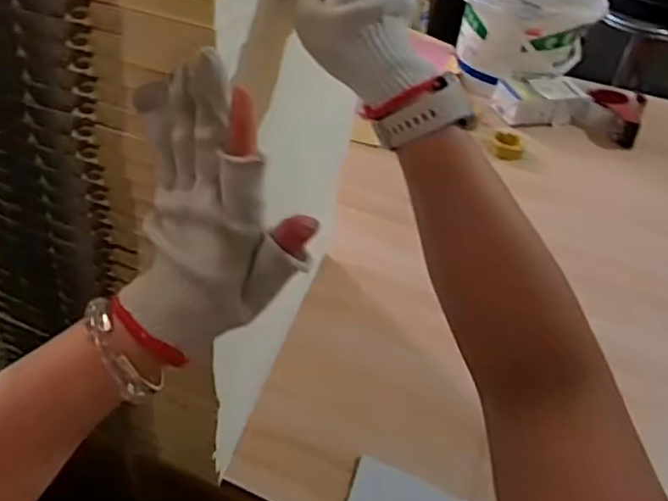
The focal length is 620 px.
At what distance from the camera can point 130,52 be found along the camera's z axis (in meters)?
0.337

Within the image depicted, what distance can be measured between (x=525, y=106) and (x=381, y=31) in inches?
37.09

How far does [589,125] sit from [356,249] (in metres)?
0.711

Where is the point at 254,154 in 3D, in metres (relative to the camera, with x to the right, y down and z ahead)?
(-0.042, -0.050, 0.317)

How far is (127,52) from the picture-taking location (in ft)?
1.106

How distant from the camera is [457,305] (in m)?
0.415

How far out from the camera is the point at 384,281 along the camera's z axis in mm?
822

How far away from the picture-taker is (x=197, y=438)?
22.54 inches

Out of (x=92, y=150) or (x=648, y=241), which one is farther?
(x=648, y=241)

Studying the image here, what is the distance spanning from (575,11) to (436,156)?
3.170 feet

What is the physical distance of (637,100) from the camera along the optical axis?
4.340 feet

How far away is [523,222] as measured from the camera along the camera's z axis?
398 millimetres

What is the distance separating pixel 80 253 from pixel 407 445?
373 mm

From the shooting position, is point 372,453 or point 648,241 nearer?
point 372,453

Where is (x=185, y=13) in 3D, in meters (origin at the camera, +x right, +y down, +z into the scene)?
(-0.079, -0.126, 0.310)

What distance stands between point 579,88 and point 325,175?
25.51 inches

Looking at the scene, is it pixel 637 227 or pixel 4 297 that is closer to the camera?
pixel 4 297

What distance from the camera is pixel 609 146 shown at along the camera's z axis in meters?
1.302

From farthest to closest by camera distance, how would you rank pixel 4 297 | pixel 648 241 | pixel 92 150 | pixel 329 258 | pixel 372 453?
pixel 648 241 > pixel 329 258 > pixel 372 453 > pixel 4 297 > pixel 92 150

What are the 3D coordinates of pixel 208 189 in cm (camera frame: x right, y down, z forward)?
(-6.9, -3.3, 33.0)

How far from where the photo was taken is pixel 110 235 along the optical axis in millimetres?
438

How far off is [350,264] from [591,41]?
2208 millimetres

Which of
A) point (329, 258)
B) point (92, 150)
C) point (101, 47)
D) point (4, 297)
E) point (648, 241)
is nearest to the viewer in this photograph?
point (101, 47)
